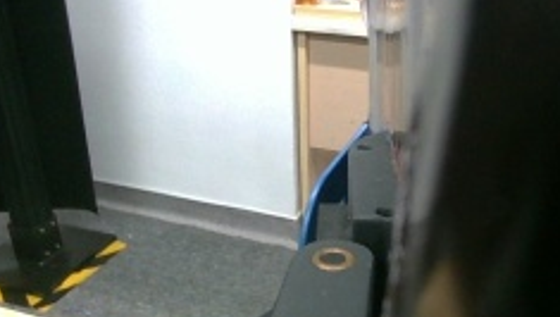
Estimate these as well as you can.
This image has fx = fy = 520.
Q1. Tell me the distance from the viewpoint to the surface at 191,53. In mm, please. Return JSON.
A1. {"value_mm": 1553}

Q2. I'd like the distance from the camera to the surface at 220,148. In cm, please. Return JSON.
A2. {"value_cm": 165.6}

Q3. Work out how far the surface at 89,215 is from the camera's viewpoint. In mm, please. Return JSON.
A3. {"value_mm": 1877}

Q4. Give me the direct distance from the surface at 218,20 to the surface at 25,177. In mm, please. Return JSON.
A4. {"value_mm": 688}

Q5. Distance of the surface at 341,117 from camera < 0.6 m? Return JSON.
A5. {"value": false}

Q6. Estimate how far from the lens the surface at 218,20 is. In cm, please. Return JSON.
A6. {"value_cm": 147.4}

